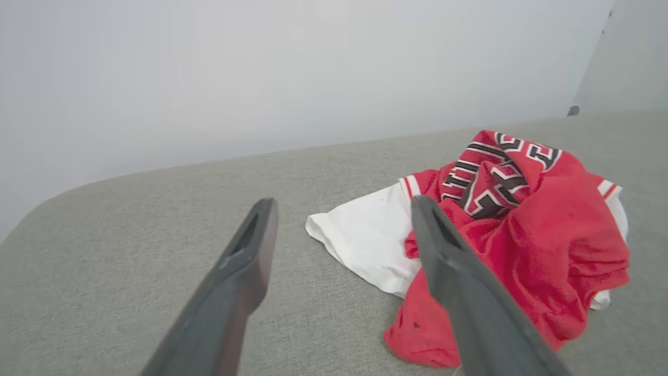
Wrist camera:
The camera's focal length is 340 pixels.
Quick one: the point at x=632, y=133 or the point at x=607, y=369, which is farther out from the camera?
point at x=632, y=133

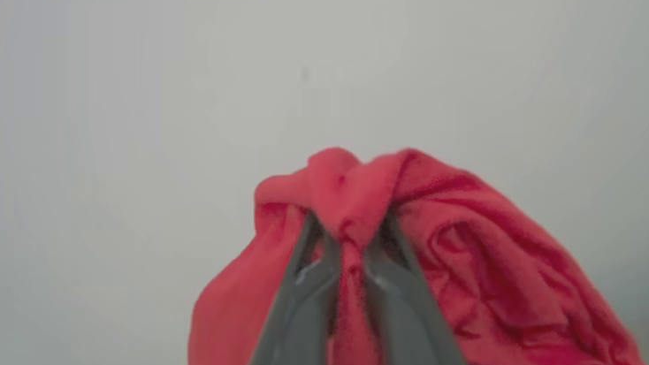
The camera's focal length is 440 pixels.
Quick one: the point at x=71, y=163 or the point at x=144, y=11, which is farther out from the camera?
point at x=71, y=163

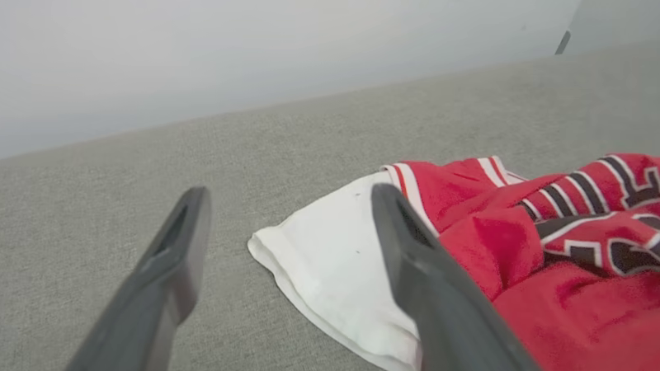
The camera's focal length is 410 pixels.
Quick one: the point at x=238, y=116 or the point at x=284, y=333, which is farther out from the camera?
point at x=238, y=116

